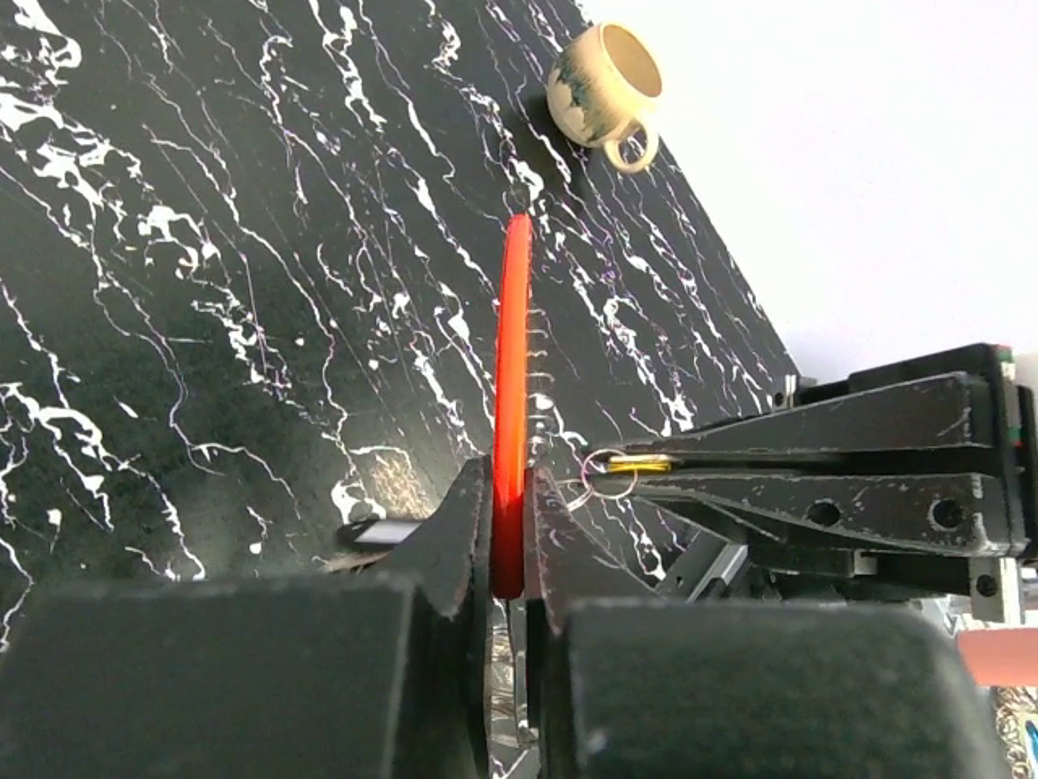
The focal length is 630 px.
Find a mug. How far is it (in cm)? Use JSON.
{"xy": [604, 80], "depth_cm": 55.9}
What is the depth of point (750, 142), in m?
0.742
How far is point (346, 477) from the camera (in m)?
0.378
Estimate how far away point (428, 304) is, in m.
0.459
